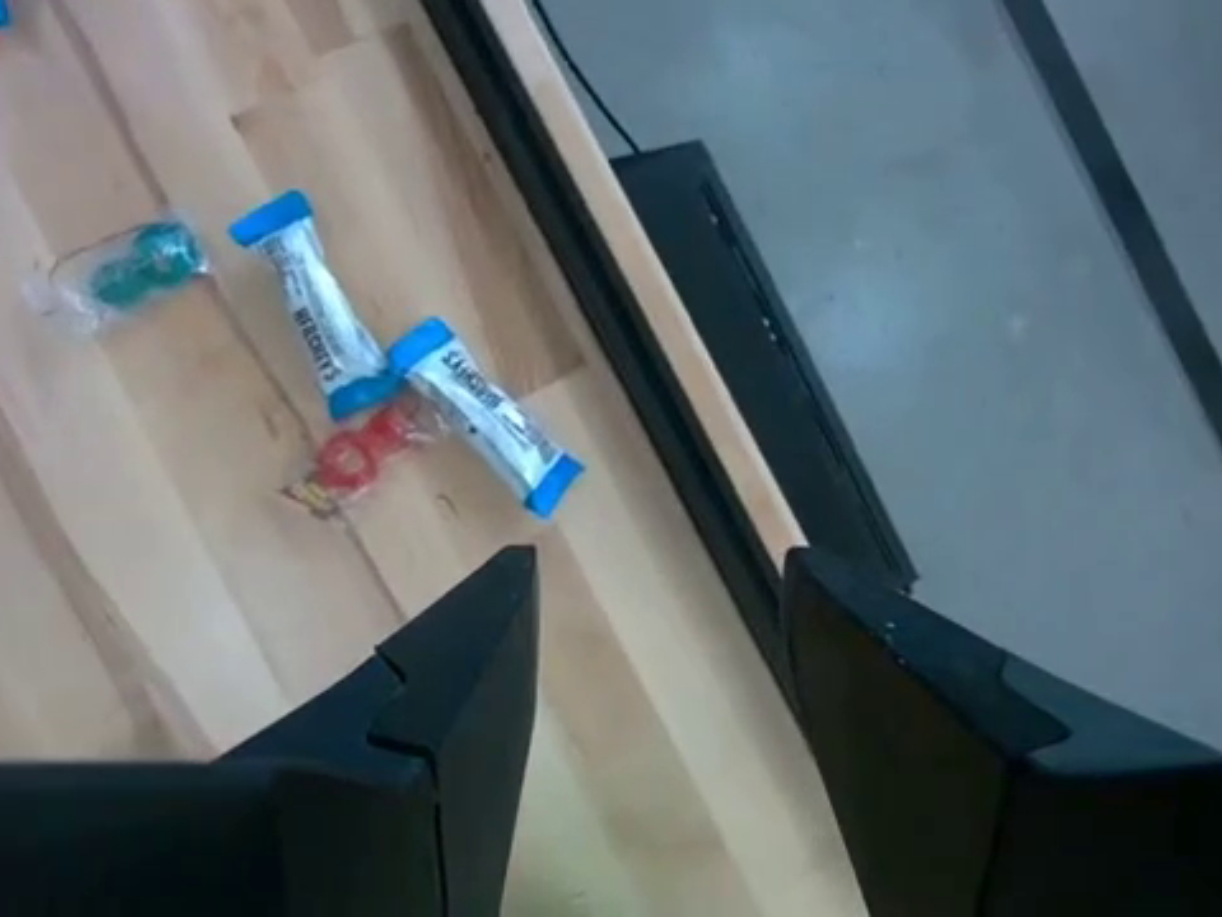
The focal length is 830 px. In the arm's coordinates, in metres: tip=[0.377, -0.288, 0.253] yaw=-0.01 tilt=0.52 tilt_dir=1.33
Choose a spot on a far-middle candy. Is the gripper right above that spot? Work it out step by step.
Far-middle candy: pixel (418, 383)
Where the gripper would land: (551, 583)
Gap right in the picture ≈ -0.057 m
Gap up in the picture ≈ 0.080 m
Picture right, in the arm's axes = (cos(yaw), sin(yaw)) = (cos(-0.01), sin(-0.01)) = (1.000, -0.010)
Picture up, in the arm's axes = (-sin(yaw), cos(yaw)) = (0.010, 1.000)
Move = gap right * picture right + gap up * picture up = -0.057 * (1.000, -0.010) + 0.080 * (0.010, 1.000) = (-0.056, 0.081) m
New position = tip + move = (0.377, -0.288) + (-0.056, 0.081) = (0.321, -0.207) m
Length of the move = sqrt((-0.056)^2 + 0.081^2) = 0.098 m
Lined up (within 0.02 m)? 0.098 >= 0.02, so no
